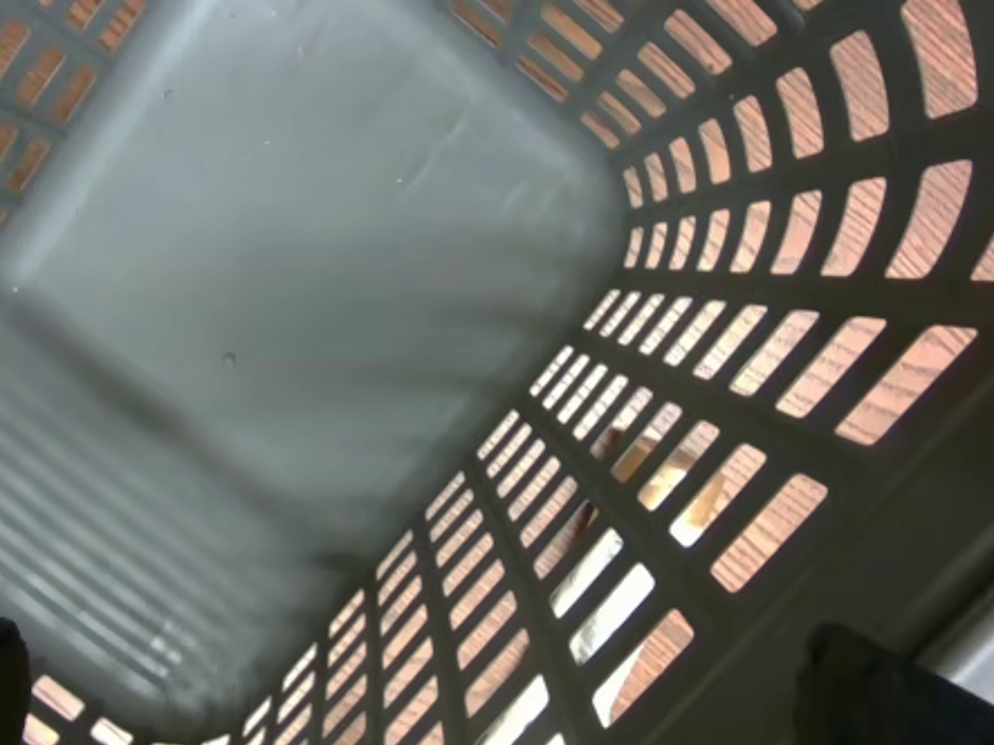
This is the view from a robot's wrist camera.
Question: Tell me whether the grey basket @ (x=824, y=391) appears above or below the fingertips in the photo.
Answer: above

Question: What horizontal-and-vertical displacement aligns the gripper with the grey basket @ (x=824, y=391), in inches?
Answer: right: 3.6 and up: 0.3

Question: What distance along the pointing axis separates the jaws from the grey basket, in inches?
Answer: 2.7

